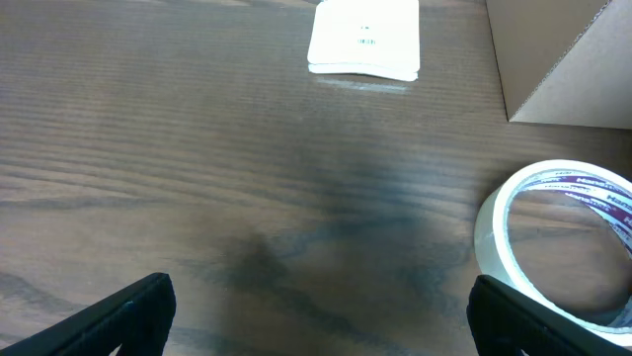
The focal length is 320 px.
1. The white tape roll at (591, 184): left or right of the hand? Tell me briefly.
The white tape roll at (591, 184) lies to the gripper's right.
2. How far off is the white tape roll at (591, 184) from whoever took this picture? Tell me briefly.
The white tape roll at (591, 184) lies at roughly 0.173 metres from the camera.
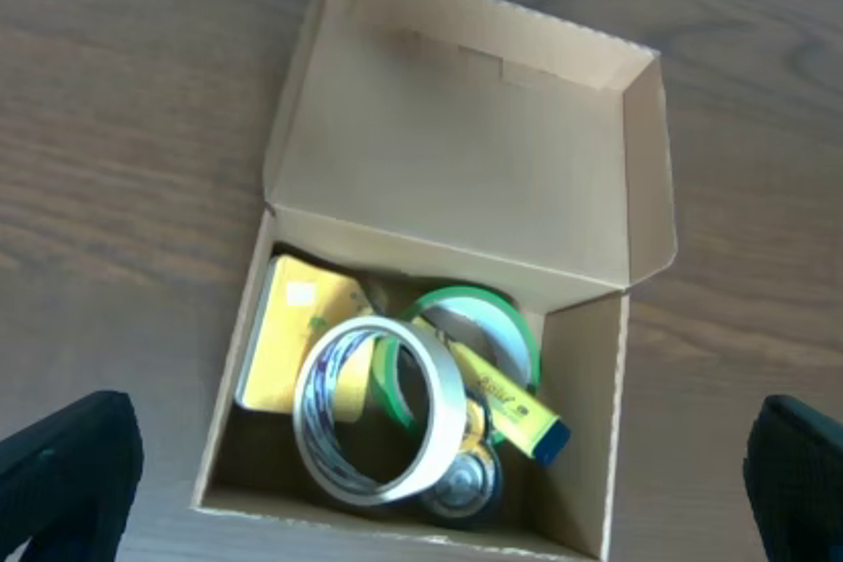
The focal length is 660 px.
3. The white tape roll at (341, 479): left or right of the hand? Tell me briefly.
The white tape roll at (341, 479) lies to the gripper's left.
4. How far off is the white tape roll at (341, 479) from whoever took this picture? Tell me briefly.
The white tape roll at (341, 479) lies at roughly 0.327 metres from the camera.
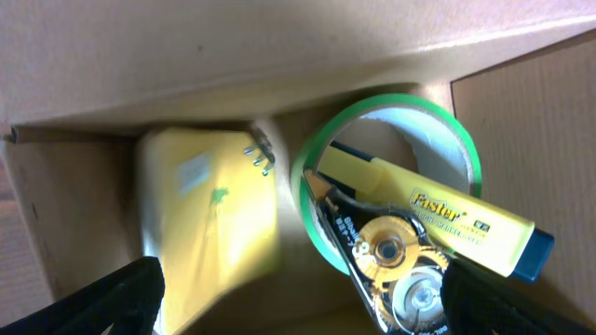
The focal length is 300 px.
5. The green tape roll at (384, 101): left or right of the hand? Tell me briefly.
The green tape roll at (384, 101) lies to the gripper's right.
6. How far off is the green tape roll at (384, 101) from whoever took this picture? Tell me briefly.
The green tape roll at (384, 101) lies at roughly 0.131 metres from the camera.
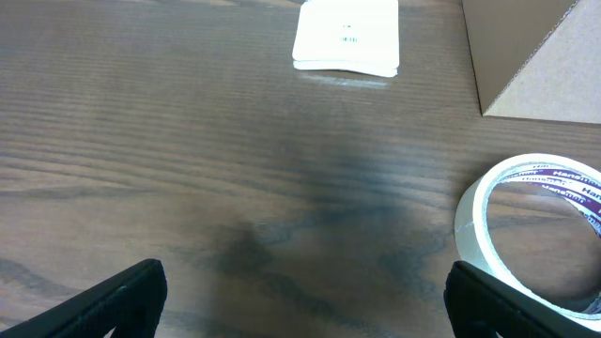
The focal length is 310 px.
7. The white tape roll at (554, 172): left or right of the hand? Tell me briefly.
The white tape roll at (554, 172) lies to the gripper's right.
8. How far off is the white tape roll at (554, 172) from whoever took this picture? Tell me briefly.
The white tape roll at (554, 172) lies at roughly 0.173 metres from the camera.
